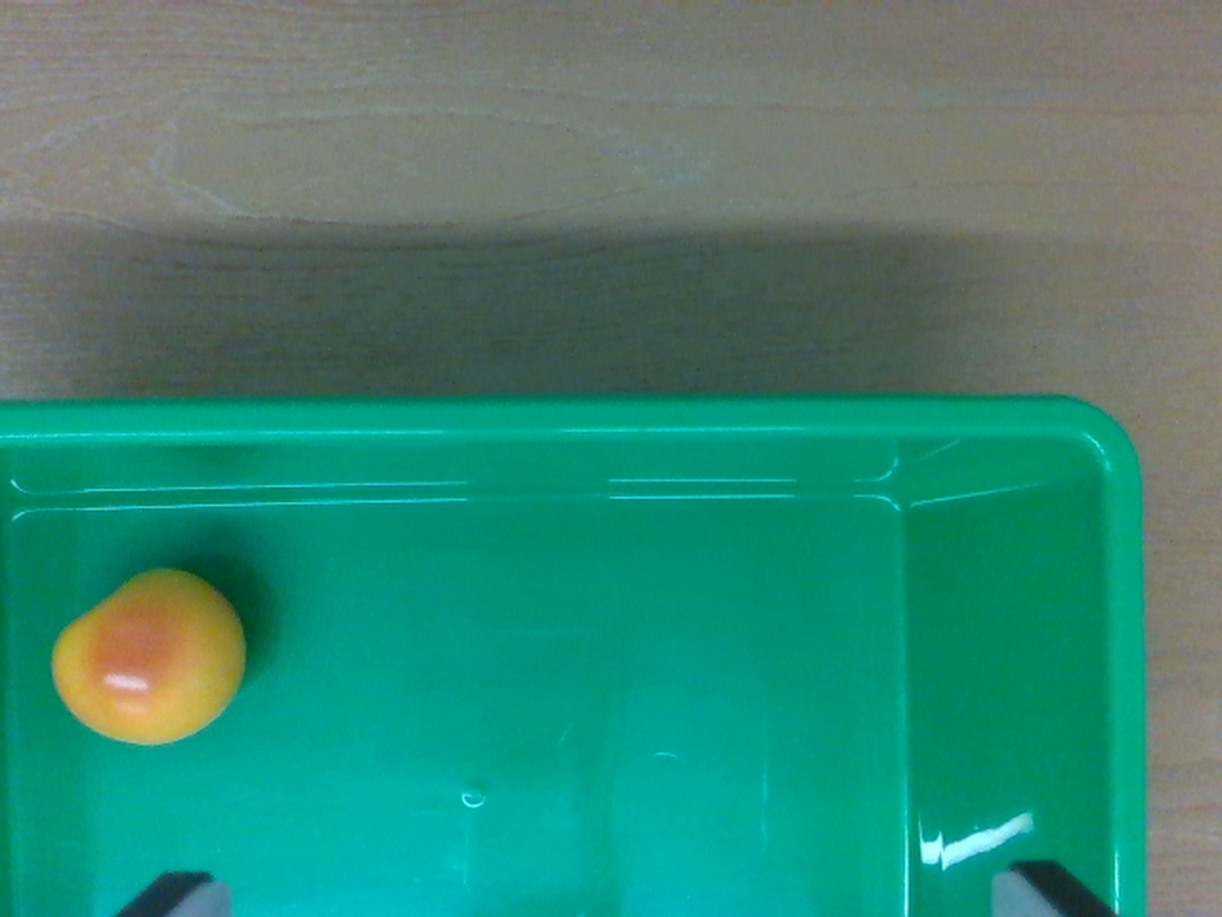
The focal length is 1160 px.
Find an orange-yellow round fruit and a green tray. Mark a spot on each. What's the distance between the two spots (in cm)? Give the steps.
Orange-yellow round fruit: pixel (149, 663), depth ~ 39.0 cm
Green tray: pixel (760, 658), depth ~ 45.6 cm
Difference in the image plane ~ 21.1 cm
Depth difference = 45.6 - 39.0 = 6.6 cm
Total distance = sqrt(difference in the image plane**2 + depth difference**2) = sqrt(21.1**2 + 6.6**2) = 22.1 cm
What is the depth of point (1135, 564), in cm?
33.7
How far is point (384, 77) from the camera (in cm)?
44.8
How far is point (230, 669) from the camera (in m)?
0.408
